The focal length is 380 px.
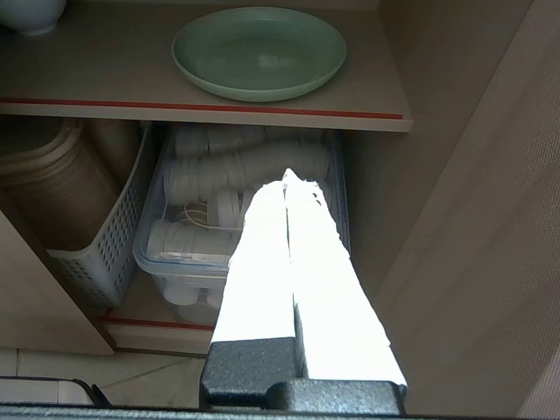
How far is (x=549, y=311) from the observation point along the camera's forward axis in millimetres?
208

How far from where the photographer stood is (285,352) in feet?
0.224

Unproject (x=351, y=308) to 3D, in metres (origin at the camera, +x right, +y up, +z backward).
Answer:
(0.014, -0.020, -0.078)

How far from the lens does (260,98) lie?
387 mm

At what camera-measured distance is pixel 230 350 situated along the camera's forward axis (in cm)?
6.8

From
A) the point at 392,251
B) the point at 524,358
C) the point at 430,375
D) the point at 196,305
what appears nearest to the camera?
the point at 524,358

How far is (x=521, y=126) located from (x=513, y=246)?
71 mm

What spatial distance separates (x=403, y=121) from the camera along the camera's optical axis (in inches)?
15.47

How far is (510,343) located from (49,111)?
0.469m

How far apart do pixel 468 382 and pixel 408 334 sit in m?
0.102

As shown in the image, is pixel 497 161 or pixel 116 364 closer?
pixel 497 161

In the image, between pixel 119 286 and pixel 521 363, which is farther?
pixel 119 286

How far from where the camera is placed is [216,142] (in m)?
0.665

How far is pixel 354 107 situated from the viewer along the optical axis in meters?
0.404

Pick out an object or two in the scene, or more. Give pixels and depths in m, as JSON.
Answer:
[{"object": "open cabinet", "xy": [439, 192], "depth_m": 0.323}, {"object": "red-edged shelf", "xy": [55, 87], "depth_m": 0.411}, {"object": "perforated basket", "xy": [107, 245], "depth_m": 0.580}]

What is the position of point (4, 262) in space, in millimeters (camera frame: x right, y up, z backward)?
(-316, -61, -408)

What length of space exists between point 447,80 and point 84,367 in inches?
29.19

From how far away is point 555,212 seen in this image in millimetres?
203
